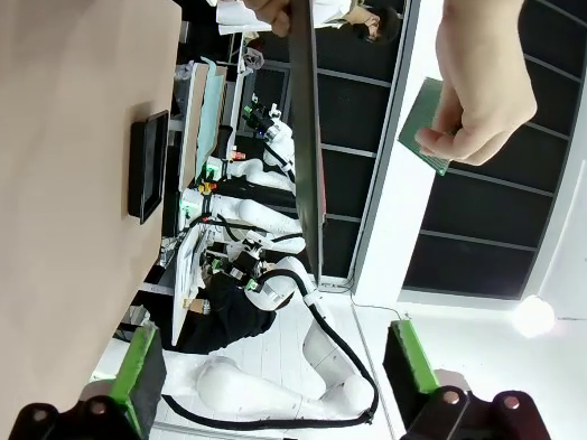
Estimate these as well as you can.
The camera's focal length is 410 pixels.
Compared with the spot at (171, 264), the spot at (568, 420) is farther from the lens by 1.36 metres.
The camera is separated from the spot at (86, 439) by 0.08 metres.
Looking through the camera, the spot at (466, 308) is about 5.62 metres away.
